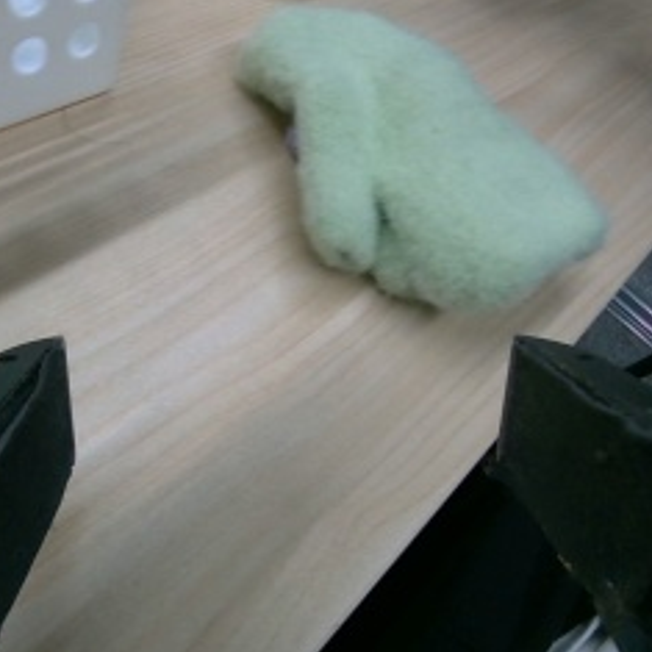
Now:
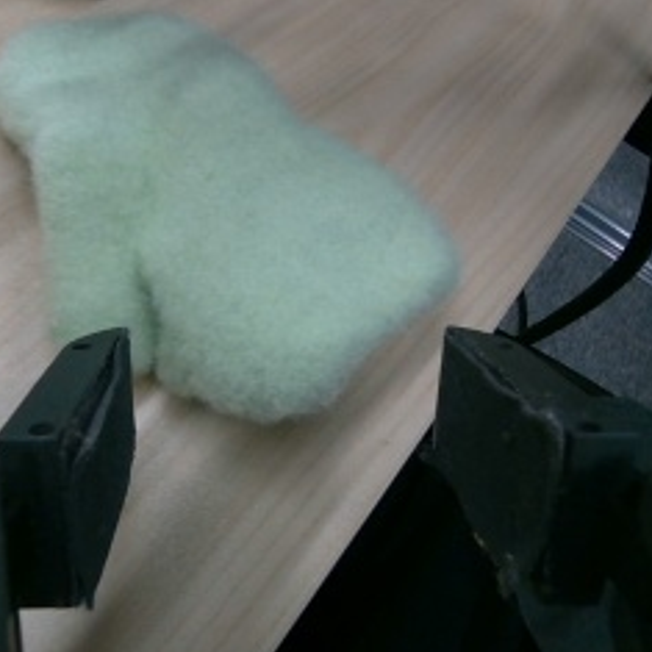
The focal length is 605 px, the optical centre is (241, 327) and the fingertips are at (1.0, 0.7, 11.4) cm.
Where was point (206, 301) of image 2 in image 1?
[437, 214]
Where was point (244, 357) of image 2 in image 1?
[464, 257]
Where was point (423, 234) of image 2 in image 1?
[581, 199]
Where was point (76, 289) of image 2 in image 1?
[334, 195]
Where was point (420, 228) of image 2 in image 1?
[578, 195]
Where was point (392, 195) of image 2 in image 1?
[556, 169]
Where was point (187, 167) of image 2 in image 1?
[416, 123]
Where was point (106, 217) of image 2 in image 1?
[354, 149]
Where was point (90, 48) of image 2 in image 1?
[328, 30]
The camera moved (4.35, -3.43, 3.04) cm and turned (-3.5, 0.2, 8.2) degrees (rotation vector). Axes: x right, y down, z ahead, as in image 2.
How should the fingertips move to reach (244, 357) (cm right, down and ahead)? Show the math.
Same point in image 1: (464, 257)
Lens distortion: small
With the camera's turn undone = (464, 257) rotated by (3.5, -0.2, -8.2) degrees = (449, 188)
Parallax in x = 449 - 244 = 205 px
Pixels from centre = 449 - 241 = 208 px
Depth = (focal length * move right - pixels from centre * move ahead) / parallax = (605 * 4.35 - 208 * 3.04) / 205 = (2631.75 - 632.32) / 205 = 1999.43 / 205 = 9.8 cm
Right of the camera = (x - centre x) * depth / focal length = (244 - 241) * 9.8 / 605 = 0.0 cm
Down from the camera = (y - centre y) * depth / focal length = (357 - 327) * 9.8 / 605 = 0.5 cm
Offset = (right, down, depth) - fingertips = (0.0, 0.5, 9.8) - (1.0, 0.7, 11.4) = (-1.0, -0.2, -1.6) cm
Would the fingertips close on that exact spot? yes
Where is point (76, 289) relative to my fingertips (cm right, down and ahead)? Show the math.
Same point in image 1: (334, 195)
Lens distortion: small
With the camera's turn undone = (334, 195) rotated by (3.5, -0.2, -8.2) degrees = (311, 144)
Parallax in x = 311 - 76 = 235 px
Pixels from centre = 311 - 241 = 70 px
Depth = (focal length * move right - pixels from centre * move ahead) / parallax = (605 * 4.35 - 70 * 3.04) / 235 = (2631.75 - 212.8) / 235 = 2418.95 / 235 = 10.3 cm
Right of the camera = (x - centre x) * depth / focal length = (76 - 241) * 10.3 / 605 = -2.8 cm
Down from the camera = (y - centre y) * depth / focal length = (289 - 327) * 10.3 / 605 = -0.6 cm
Offset = (right, down, depth) - fingertips = (-2.8, -0.6, 10.3) - (1.0, 0.7, 11.4) = (-3.8, -1.3, -1.1) cm
Would the fingertips close on that exact spot? maybe
